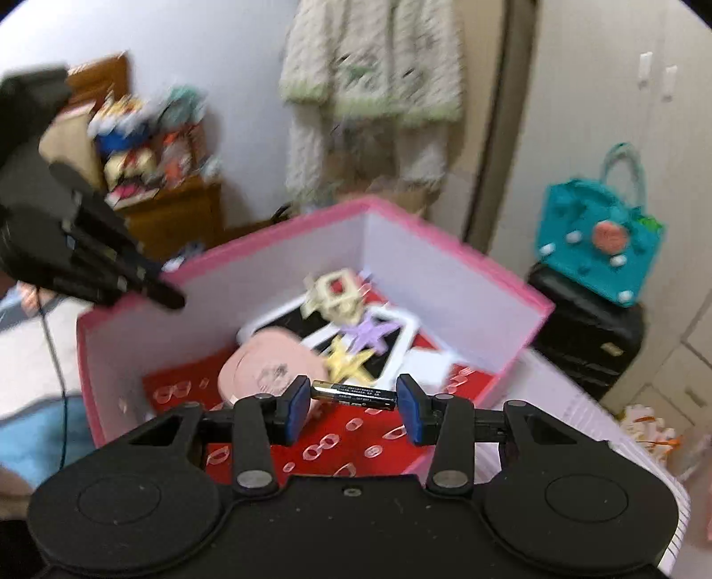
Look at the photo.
From the lens, the battery at pixel (353, 394) is about 0.136 m away.
As the crow flies, the surface at (202, 262) to the black suitcase at pixel (587, 339) is 0.814 m.
Seen from the camera, the surface at (458, 346) lies at a depth of 0.306 m.
Of the two, the black suitcase at pixel (587, 339) and the pink box at pixel (467, 263), the one nearest the camera is the pink box.
In the comparison between the surface at (531, 333) and the surface at (560, 546), the closer to the camera is the surface at (560, 546).
In camera coordinates, the surface at (202, 262) has a depth of 0.235 m.
